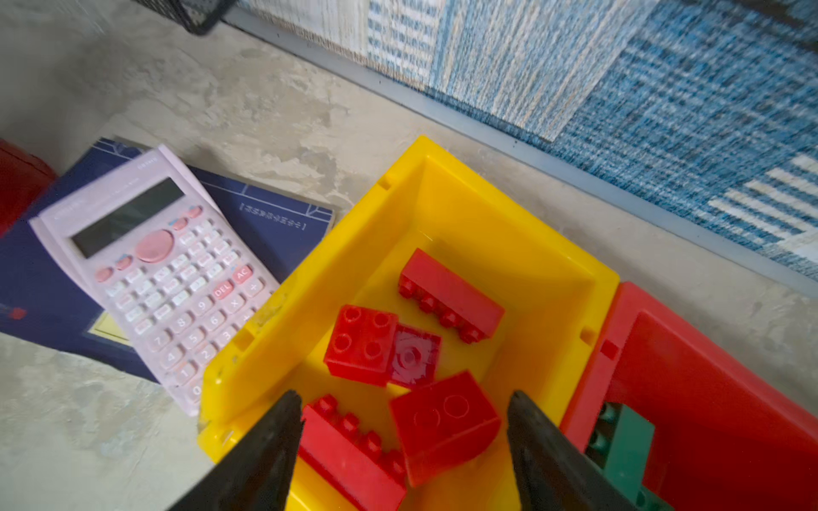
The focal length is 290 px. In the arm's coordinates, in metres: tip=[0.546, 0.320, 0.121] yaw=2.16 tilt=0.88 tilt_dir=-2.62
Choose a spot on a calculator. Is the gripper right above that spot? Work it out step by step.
Calculator: pixel (140, 236)
Spot straight below the gripper: (395, 409)
Error right in the image: about -0.154 m
Error up in the image: about 0.087 m
Image right, in the arm's axes = (cos(yaw), sin(yaw)) = (cos(2.16), sin(2.16)) = (-0.556, 0.831)
Image up, in the arm's axes = (-sin(yaw), cos(yaw)) = (-0.831, -0.556)
Move = error right * image right + error up * image up = -0.154 * (-0.556, 0.831) + 0.087 * (-0.831, -0.556) = (0.013, -0.176) m
Goal = tip + move = (0.546, 0.320) + (0.013, -0.176) = (0.559, 0.144) m
Distance to move = sqrt(0.013^2 + (-0.176)^2) = 0.176 m
Lined up (within 0.02 m)? 0.176 >= 0.02, so no
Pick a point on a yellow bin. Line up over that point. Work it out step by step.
Yellow bin: pixel (430, 206)
Spot straight below the gripper: (395, 409)
Error right in the image: about 0.021 m
Error up in the image: about 0.104 m
Image right, in the arm's axes = (cos(yaw), sin(yaw)) = (cos(2.16), sin(2.16)) = (-0.556, 0.831)
Image up, in the arm's axes = (-sin(yaw), cos(yaw)) = (-0.831, -0.556)
Move = error right * image right + error up * image up = 0.021 * (-0.556, 0.831) + 0.104 * (-0.831, -0.556) = (-0.098, -0.040) m
Goal = tip + move = (0.546, 0.320) + (-0.098, -0.040) = (0.448, 0.280) m
Distance to move = sqrt((-0.098)^2 + (-0.040)^2) = 0.106 m
Lined up before the move (within 0.02 m)? 0.106 >= 0.02, so no
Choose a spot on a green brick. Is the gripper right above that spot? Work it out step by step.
Green brick: pixel (617, 449)
Spot straight below the gripper: (395, 409)
Error right in the image: about 0.120 m
Error up in the image: about -0.021 m
Image right, in the arm's axes = (cos(yaw), sin(yaw)) = (cos(2.16), sin(2.16)) = (-0.556, 0.831)
Image up, in the arm's axes = (-sin(yaw), cos(yaw)) = (-0.831, -0.556)
Move = error right * image right + error up * image up = 0.120 * (-0.556, 0.831) + (-0.021) * (-0.831, -0.556) = (-0.049, 0.111) m
Goal = tip + move = (0.546, 0.320) + (-0.049, 0.111) = (0.497, 0.431) m
Distance to move = sqrt((-0.049)^2 + 0.111^2) = 0.121 m
Lined up (within 0.02 m)? 0.121 >= 0.02, so no
